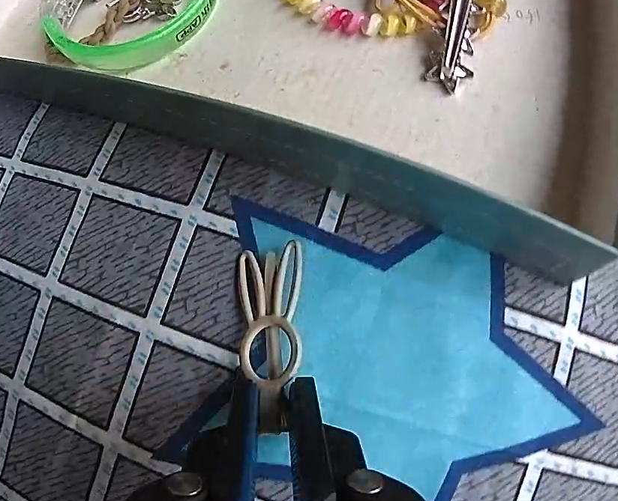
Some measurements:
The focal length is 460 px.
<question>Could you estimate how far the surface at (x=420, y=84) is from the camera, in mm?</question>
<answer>151</answer>
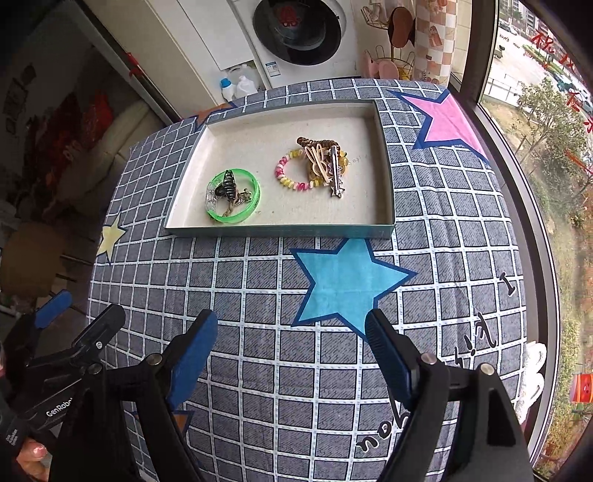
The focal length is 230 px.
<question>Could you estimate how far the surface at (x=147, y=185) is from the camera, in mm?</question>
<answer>385</answer>
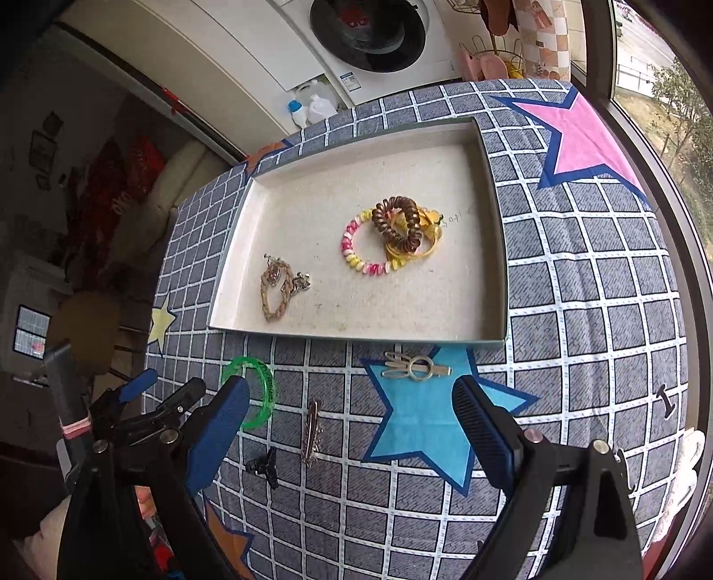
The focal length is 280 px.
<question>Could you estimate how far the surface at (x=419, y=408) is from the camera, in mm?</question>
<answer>188</answer>
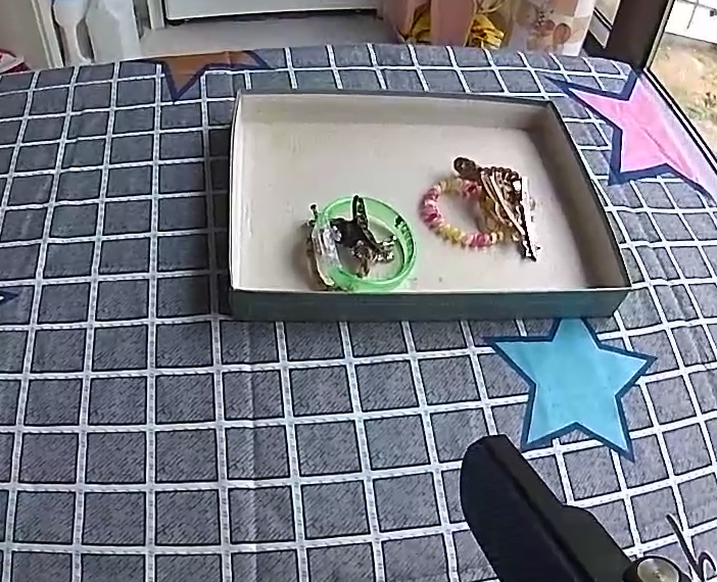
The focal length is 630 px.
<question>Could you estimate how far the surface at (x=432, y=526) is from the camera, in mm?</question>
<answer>353</answer>
